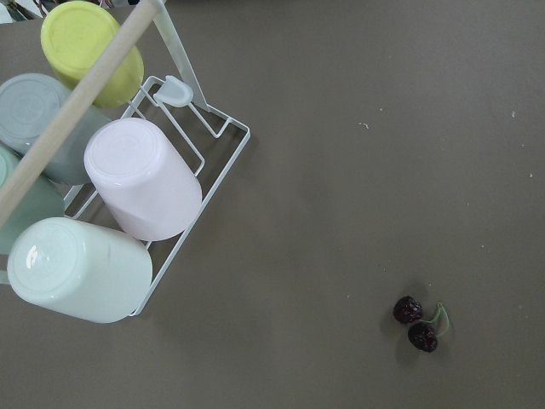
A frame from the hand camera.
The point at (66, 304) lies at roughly 25.4 cm from the camera.
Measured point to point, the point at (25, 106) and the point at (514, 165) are 45.7 cm apart.
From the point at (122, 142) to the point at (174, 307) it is 19.4 cm.
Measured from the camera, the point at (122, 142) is 26.6 cm away.
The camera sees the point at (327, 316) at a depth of 39.3 cm.
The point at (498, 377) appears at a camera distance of 37.9 cm.
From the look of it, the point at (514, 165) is 42.4 cm from the camera.
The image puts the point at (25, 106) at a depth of 27.5 cm.
